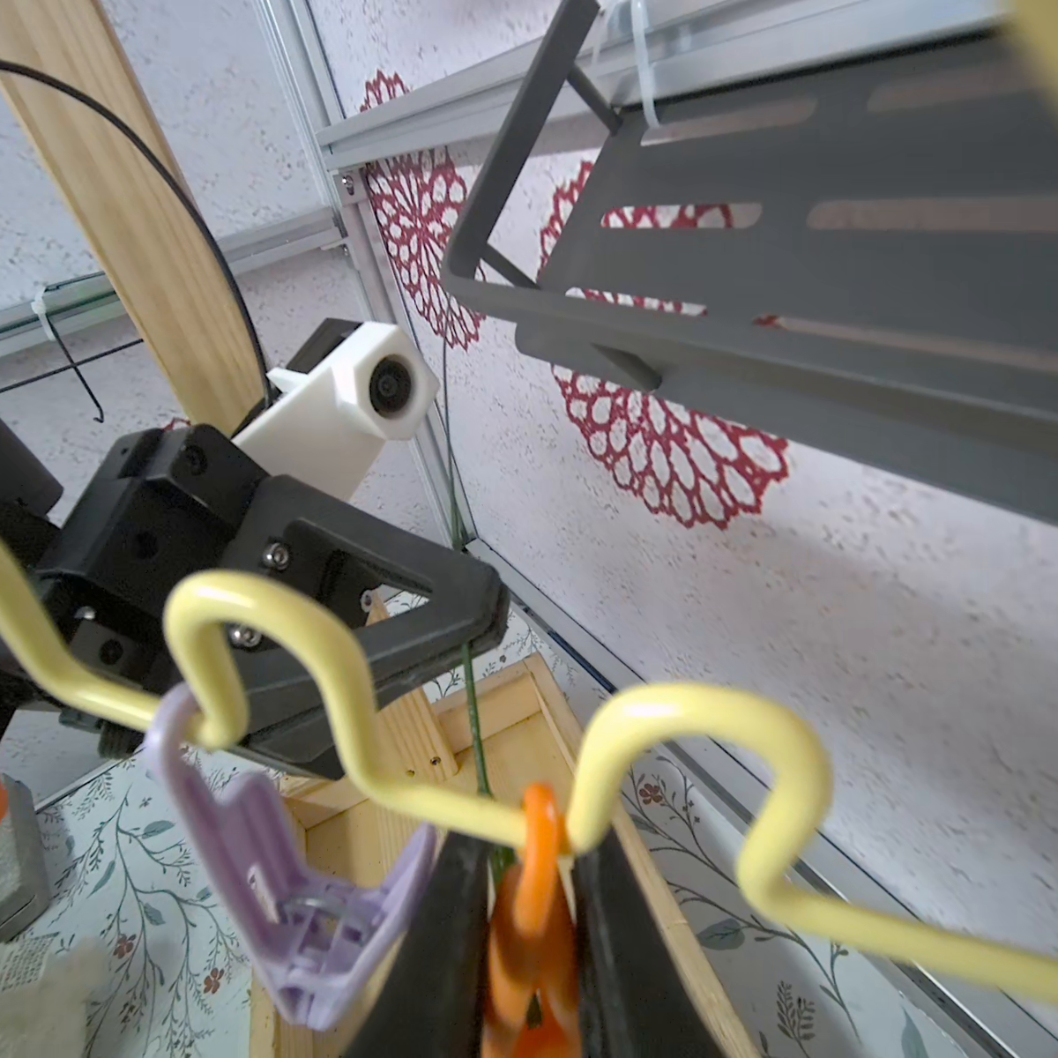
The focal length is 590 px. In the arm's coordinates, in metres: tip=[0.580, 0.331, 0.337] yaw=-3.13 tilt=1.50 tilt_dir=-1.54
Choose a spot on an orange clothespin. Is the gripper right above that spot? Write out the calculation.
Orange clothespin: at (529, 964)
Going straight down, the gripper lands at: (534, 855)
Gap right in the picture: about 0.002 m
Gap up in the picture: about -0.019 m
Picture right, in the arm's axes = (cos(yaw), sin(yaw)) = (cos(-3.13), sin(-3.13)) = (-1.000, -0.012)
Picture up, in the arm's axes = (-sin(yaw), cos(yaw)) = (0.012, -1.000)
Move = gap right * picture right + gap up * picture up = 0.002 * (-1.000, -0.012) + (-0.019) * (0.012, -1.000) = (-0.002, 0.019) m
Target = tip + move = (0.580, 0.331) + (-0.002, 0.019) = (0.578, 0.350) m
Length of the move = sqrt((-0.002)^2 + 0.019^2) = 0.019 m
Lined up (within 0.02 m)? 0.019 < 0.02, so yes
